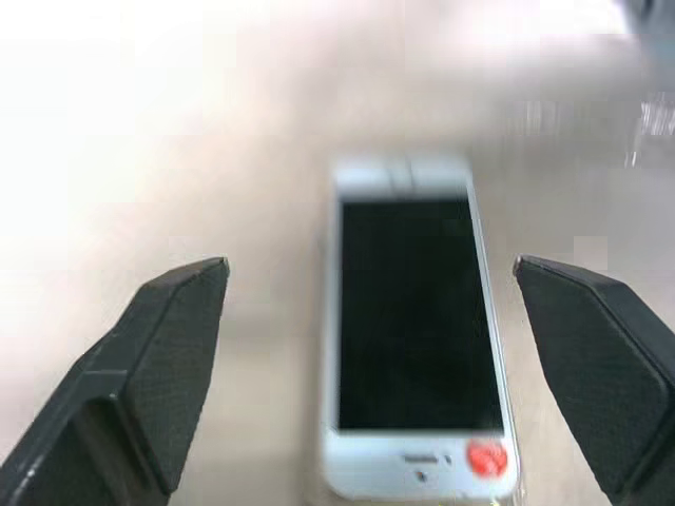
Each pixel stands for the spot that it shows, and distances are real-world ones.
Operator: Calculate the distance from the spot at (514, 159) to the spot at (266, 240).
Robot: Somewhere around 4.8 inches.
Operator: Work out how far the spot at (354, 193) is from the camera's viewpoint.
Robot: It's roughly 7.0 inches from the lens.
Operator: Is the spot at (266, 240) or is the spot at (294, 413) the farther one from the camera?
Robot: the spot at (266, 240)
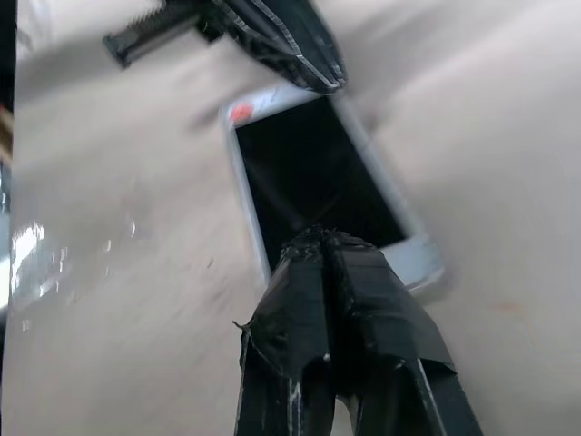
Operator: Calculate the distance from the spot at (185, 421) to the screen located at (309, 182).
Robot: Somewhere around 3.7 inches.
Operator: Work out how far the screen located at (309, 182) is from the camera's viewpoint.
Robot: It's roughly 5.7 inches from the lens.
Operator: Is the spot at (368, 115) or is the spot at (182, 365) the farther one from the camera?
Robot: the spot at (368, 115)
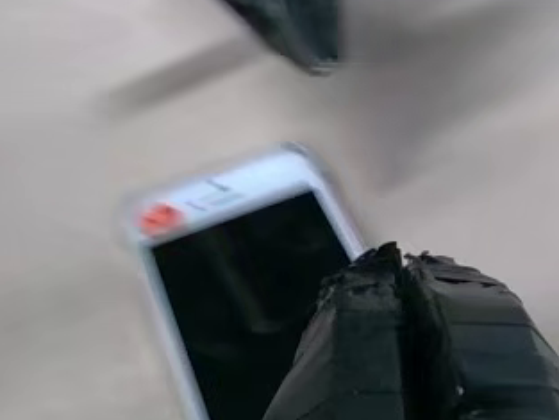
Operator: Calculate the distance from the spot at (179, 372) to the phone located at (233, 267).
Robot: Somewhere around 1.3 inches.
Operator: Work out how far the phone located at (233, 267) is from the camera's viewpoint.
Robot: It's roughly 7.8 inches from the lens.
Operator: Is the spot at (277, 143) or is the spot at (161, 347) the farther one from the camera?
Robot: the spot at (277, 143)
